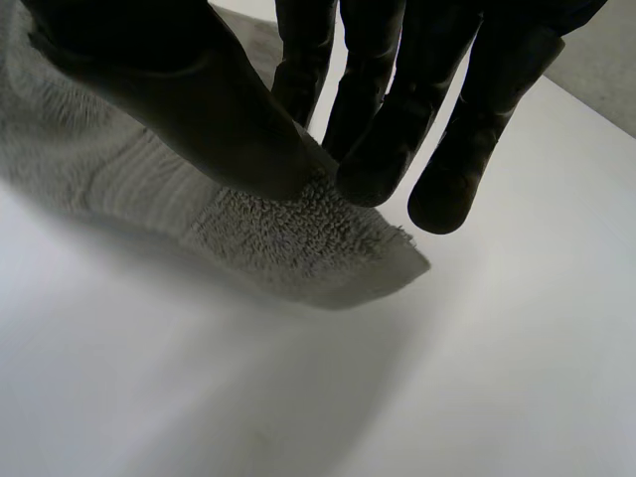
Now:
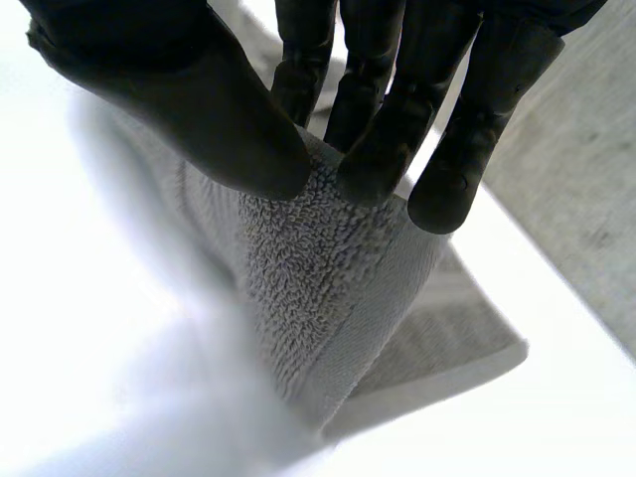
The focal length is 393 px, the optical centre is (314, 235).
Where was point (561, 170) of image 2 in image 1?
out of view
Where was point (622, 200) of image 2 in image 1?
out of view
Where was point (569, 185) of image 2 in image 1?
out of view
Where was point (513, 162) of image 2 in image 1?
out of view
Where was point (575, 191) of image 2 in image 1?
out of view
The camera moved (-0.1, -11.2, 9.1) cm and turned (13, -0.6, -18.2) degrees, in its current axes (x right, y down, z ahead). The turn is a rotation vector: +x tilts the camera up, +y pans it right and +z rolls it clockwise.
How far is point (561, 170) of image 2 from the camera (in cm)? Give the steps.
Match in image 1: out of view, so can't triangulate
Depth ≈ 55.5 cm
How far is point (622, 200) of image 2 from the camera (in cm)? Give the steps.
Match in image 1: out of view, so can't triangulate
Depth ≈ 50.4 cm
